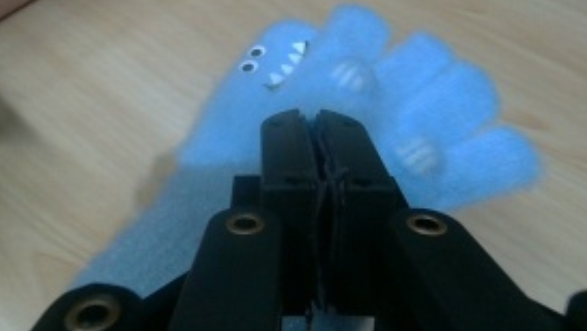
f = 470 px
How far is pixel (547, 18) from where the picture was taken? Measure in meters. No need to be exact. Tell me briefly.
Relative to the camera, pixel (547, 18) sits at a depth of 0.31 m.
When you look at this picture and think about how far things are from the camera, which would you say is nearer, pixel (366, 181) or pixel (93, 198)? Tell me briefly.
Between pixel (366, 181) and pixel (93, 198), the one more in the foreground is pixel (366, 181).
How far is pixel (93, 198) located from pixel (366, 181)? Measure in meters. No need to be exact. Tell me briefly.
From pixel (93, 198) to pixel (366, 181) it is 0.18 m.
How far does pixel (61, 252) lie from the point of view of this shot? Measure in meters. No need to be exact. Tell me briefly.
The depth of pixel (61, 252) is 0.21 m.
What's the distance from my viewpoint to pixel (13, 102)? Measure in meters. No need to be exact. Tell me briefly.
The estimated depth of pixel (13, 102) from the camera is 0.25 m.
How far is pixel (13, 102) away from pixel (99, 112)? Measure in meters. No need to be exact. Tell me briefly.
The actual distance between pixel (13, 102) and pixel (99, 112) is close to 0.05 m.
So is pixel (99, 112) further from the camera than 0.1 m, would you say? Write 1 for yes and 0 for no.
1
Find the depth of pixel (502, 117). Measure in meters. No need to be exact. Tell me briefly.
The range from the camera to pixel (502, 117) is 0.27 m.
